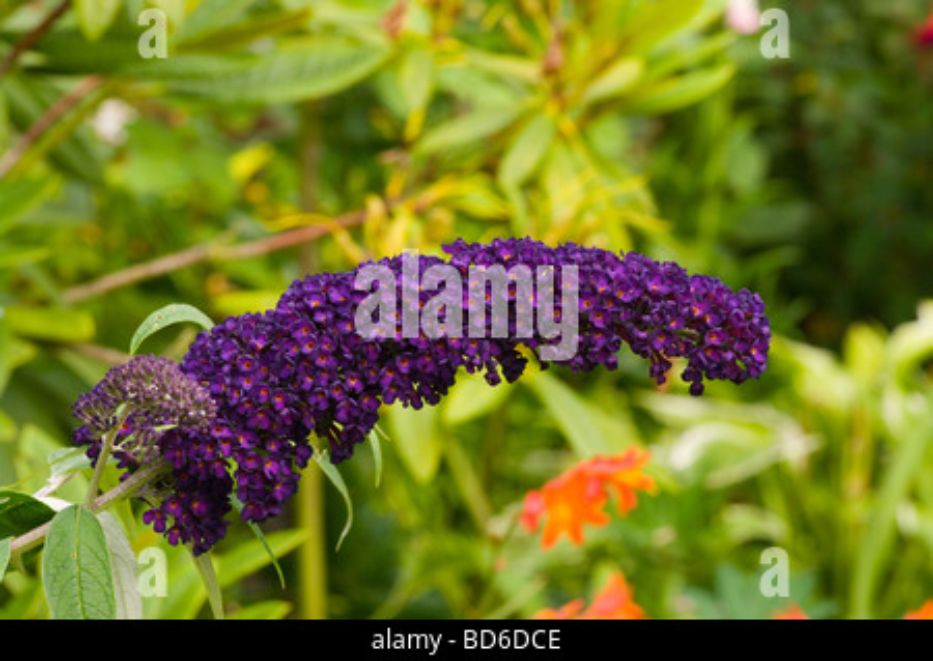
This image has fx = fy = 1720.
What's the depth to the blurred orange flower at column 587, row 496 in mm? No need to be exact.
roughly 658mm

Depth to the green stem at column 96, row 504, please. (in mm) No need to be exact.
roughly 464mm

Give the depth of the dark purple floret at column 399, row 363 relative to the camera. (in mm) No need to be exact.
roughly 465mm

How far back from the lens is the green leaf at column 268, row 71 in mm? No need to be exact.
roughly 794mm

